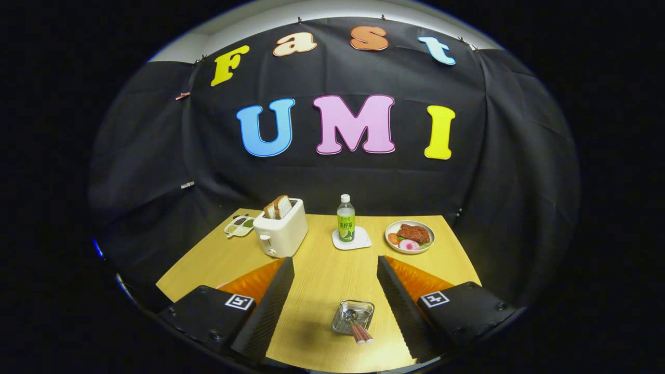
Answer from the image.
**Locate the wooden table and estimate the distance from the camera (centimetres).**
(322, 275), 46.9 cm

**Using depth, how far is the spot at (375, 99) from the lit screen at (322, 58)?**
I can't spot any lit screen.

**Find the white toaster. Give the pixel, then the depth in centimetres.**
(280, 231), 50.1 cm

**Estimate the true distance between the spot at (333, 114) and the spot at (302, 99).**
about 18.1 cm

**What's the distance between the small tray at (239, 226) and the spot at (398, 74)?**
about 115.9 cm

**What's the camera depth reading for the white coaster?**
about 61.3 cm

